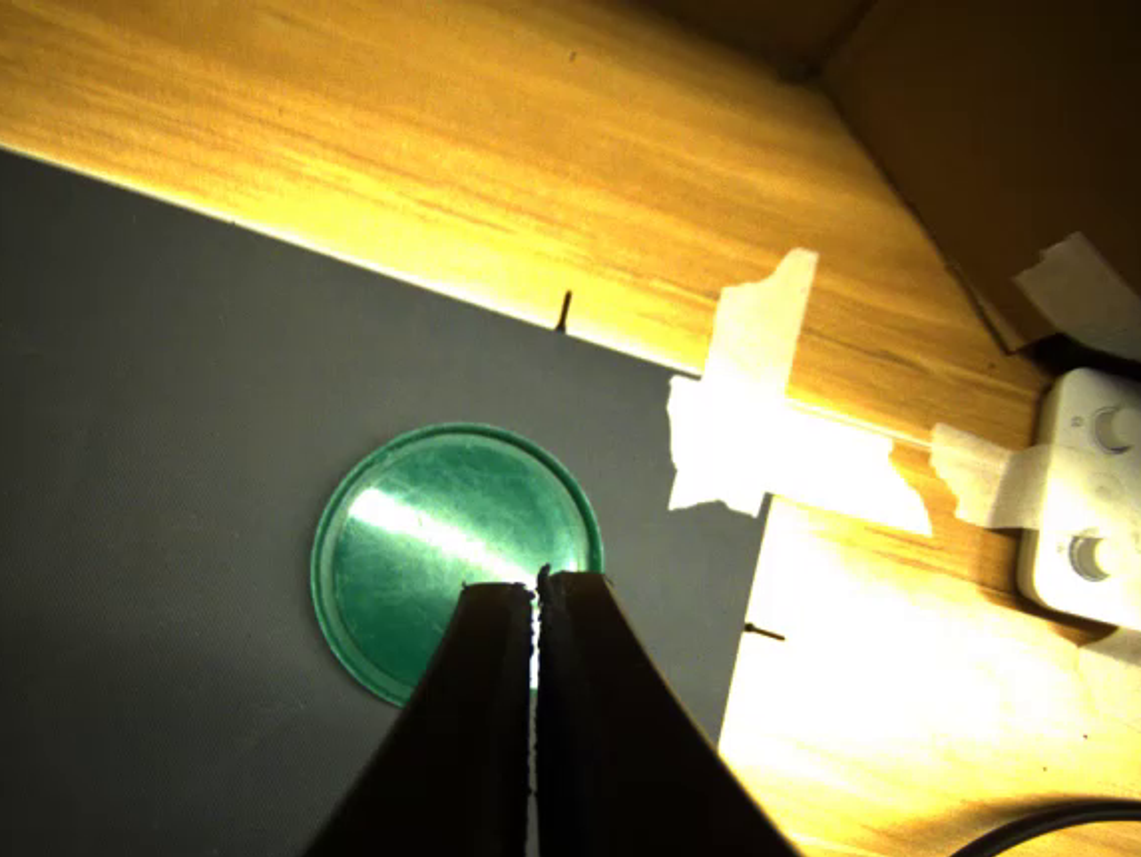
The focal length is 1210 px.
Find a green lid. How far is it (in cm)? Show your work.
Position in the image: (453, 507)
Opposite edges: (321, 622), (558, 463)
Size in the image = √((558 - 321)² + (622 - 463)²) = 285 px
Physical size ≈ 6.6 cm
Depth = focal length · physical size / size in the image = 1210 · 6.6 / 285 = 28.0 cm
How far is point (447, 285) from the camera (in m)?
0.285
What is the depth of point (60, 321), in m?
0.272
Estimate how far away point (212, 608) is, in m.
0.274
